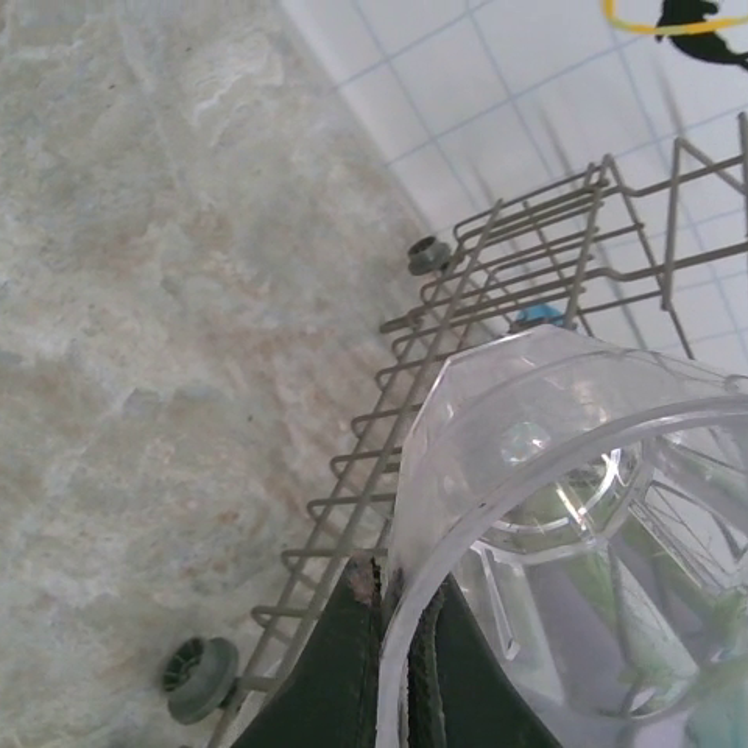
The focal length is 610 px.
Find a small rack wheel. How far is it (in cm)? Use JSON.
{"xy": [198, 677], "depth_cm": 25.5}
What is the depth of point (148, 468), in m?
0.284
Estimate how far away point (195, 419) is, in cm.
30.9
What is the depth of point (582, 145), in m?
0.472
